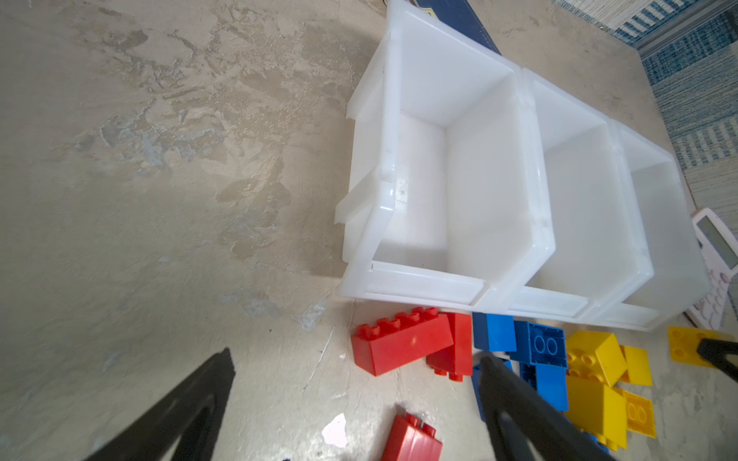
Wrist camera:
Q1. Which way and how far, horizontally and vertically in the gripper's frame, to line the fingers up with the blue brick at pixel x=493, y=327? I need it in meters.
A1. right: 0.117, down: 0.084

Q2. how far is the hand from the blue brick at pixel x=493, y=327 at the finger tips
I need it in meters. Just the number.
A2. 0.173

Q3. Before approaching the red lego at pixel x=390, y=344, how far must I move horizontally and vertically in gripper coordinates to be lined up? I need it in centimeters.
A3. right: 2.2, down: 4.9

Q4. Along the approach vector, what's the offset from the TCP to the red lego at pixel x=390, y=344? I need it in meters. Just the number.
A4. 0.053

